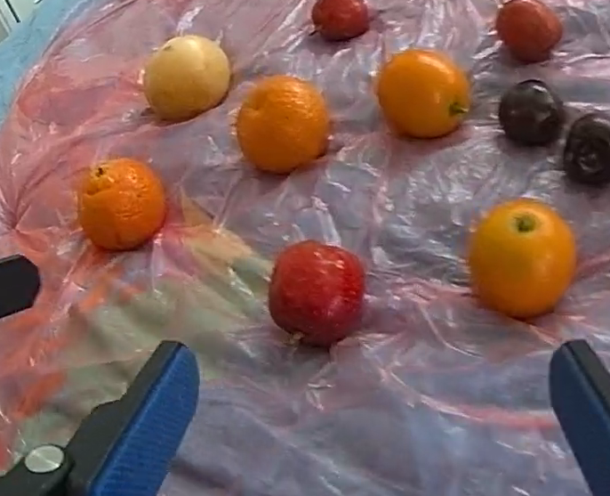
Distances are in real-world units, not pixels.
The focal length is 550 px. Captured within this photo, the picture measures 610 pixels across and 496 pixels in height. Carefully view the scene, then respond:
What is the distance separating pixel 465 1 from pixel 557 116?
11.5 cm

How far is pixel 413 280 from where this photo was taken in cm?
18.8

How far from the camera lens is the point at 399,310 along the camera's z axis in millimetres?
183

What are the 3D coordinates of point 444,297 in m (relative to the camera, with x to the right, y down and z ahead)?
(0.047, 0.017, 0.181)

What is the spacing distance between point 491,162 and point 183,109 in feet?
0.58

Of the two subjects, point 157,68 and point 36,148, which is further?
point 36,148

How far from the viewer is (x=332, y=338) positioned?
0.18m

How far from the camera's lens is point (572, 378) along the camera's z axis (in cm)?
9.5

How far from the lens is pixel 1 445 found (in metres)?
0.20

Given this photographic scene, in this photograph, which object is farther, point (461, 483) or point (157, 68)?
point (157, 68)

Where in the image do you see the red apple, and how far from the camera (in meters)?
(317, 293), 0.180 meters

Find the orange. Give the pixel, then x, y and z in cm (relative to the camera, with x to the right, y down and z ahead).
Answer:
(521,259), at (6.7, 0.4, 16.0)

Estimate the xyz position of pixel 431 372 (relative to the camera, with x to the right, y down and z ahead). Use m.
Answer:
(0.038, 0.039, 0.164)

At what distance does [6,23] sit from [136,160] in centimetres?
89.6

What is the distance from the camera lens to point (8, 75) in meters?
0.47

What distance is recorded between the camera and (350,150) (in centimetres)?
23.8

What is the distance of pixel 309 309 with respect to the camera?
18.0cm

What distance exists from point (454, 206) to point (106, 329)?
152mm

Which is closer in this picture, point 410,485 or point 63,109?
point 410,485
